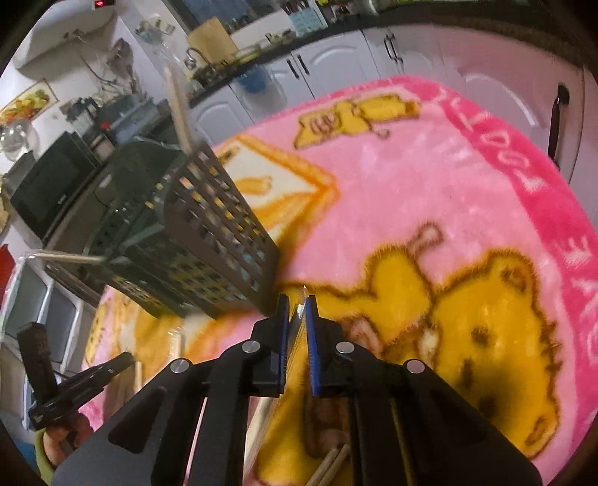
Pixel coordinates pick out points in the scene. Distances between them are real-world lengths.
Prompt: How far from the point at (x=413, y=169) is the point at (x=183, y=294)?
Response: 242 mm

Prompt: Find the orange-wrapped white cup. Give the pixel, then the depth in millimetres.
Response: Not in view

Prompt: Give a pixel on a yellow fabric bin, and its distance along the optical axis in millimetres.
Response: Not found

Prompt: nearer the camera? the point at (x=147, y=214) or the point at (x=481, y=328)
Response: The point at (x=481, y=328)

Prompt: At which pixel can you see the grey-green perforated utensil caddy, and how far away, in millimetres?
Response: (x=194, y=231), 120 mm

